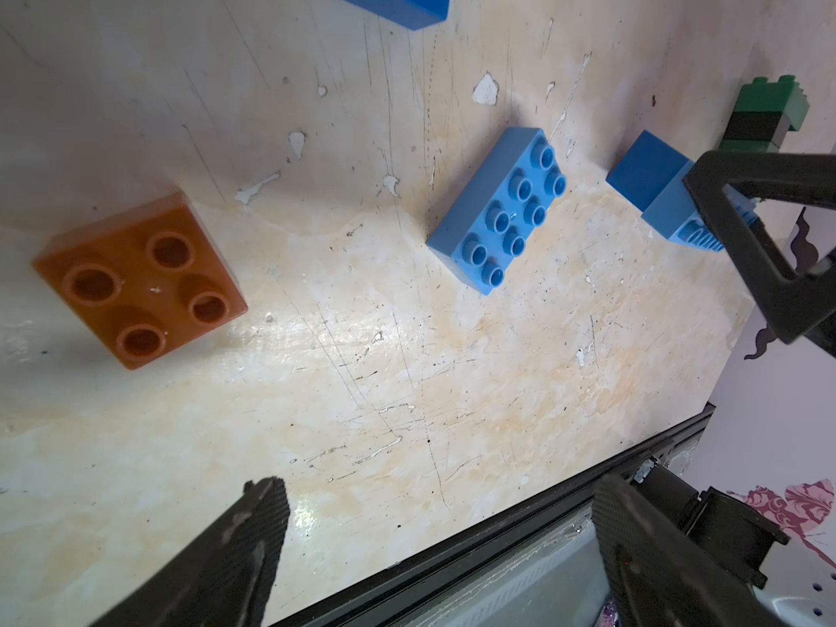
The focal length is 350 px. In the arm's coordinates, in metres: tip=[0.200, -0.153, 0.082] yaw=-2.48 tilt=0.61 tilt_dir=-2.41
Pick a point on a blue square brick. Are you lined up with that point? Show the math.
Blue square brick: pixel (489, 223)
Where the gripper would land if lowered vertically: (337, 366)
Gap right in the picture ≈ 0.062 m
Gap up in the picture ≈ 0.053 m
Picture right, in the arm's axes = (cos(yaw), sin(yaw)) = (cos(-2.48), sin(-2.48)) = (-0.789, -0.614)
Picture up, in the arm's axes = (-sin(yaw), cos(yaw)) = (0.614, -0.789)
Move = gap right × picture right + gap up × picture up = 0.062 × (-0.789, -0.614) + 0.053 × (0.614, -0.789) = (-0.016, -0.080) m
Goal = tip + move = (0.200, -0.153) + (-0.016, -0.080) = (0.184, -0.233) m
Distance to move = √((-0.016)² + (-0.080)²) = 0.082 m
Lined up (within 0.02 m)? 0.082 ≥ 0.02, so no
